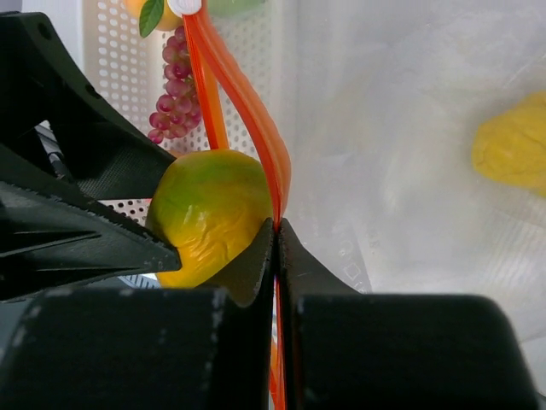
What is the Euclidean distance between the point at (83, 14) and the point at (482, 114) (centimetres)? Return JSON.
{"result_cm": 40.8}
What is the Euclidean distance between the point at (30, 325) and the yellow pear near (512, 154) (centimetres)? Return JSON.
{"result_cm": 30.0}
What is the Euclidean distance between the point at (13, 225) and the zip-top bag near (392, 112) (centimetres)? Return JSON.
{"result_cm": 28.3}
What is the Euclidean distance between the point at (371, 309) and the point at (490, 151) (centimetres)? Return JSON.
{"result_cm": 27.2}
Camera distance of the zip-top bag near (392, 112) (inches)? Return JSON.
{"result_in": 11.7}
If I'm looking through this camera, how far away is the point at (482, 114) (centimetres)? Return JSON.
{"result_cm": 26.6}
